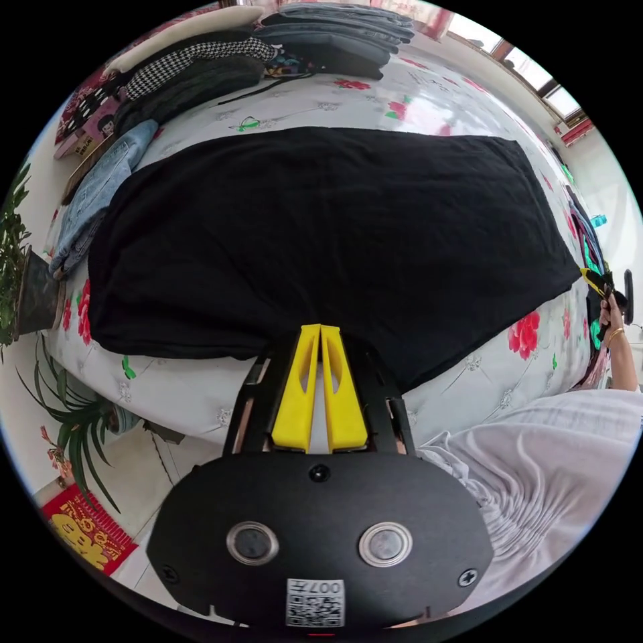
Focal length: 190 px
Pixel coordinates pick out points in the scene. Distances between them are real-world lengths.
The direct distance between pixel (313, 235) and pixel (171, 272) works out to 17.2 centimetres.
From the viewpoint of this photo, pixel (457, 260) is 20.9 centimetres away.
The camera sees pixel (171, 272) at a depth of 17.2 centimetres.
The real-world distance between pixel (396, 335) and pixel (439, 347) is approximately 6.0 centimetres.
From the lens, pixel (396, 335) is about 20.4 centimetres away.
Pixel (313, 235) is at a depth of 19.0 centimetres.
